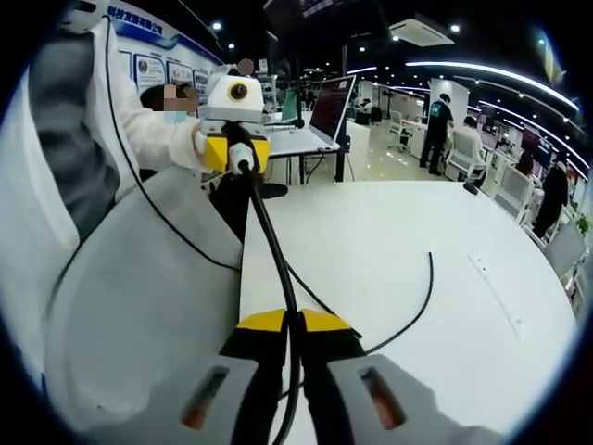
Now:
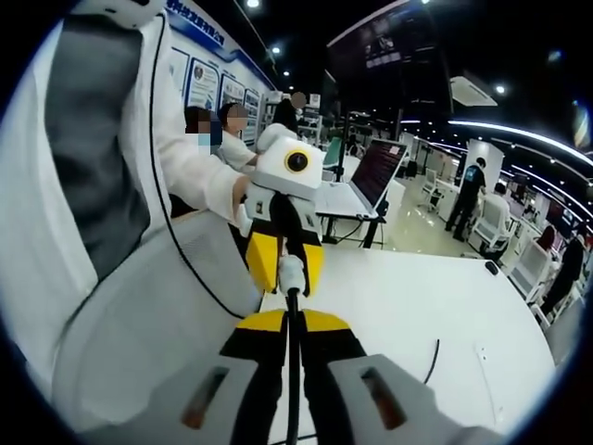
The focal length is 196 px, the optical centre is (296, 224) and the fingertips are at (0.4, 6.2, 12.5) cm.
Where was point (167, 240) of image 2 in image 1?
[138, 196]
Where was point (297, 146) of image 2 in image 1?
[237, 80]
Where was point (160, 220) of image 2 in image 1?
[130, 179]
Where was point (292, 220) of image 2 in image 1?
[241, 132]
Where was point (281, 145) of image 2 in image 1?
[222, 82]
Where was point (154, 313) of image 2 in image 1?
[137, 268]
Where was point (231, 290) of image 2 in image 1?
[209, 239]
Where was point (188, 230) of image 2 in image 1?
[157, 183]
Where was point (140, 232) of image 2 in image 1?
[113, 192]
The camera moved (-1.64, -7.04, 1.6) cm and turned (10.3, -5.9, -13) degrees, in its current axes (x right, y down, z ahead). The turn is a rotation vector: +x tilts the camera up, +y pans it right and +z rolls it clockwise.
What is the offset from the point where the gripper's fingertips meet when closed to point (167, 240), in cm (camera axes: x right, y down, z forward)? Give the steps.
In image 1: (138, 196)
Lens distortion: too large to triangulate
Depth by eye: about 23.3 cm
Right of the camera: about -18.2 cm
Down from the camera: about 2.3 cm
Offset = (right, down, depth) - fingertips = (-18.2, 2.3, 23.3) - (0.4, 6.2, 12.5) = (-18.6, -3.9, 10.8) cm
Between the fingers? no
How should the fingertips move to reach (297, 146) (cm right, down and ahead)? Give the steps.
In image 1: (237, 80)
Lens distortion: too large to triangulate
Depth by eye: about 20.0 cm
Right of the camera: about 0.2 cm
Down from the camera: about -8.4 cm
Offset = (right, down, depth) - fingertips = (0.2, -8.4, 20.0) - (0.4, 6.2, 12.5) = (-0.2, -14.6, 7.5) cm
Between the fingers? no
